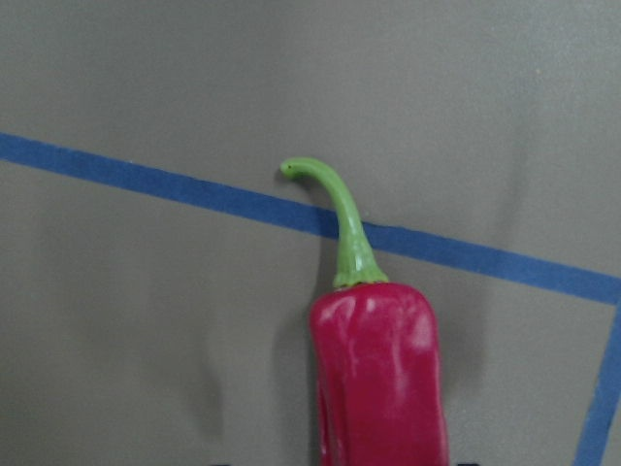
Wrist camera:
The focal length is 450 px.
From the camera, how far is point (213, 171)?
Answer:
Roughly 16.3cm.
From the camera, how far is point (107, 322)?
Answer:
Roughly 16.9cm.
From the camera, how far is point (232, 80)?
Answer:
Roughly 16.0cm.
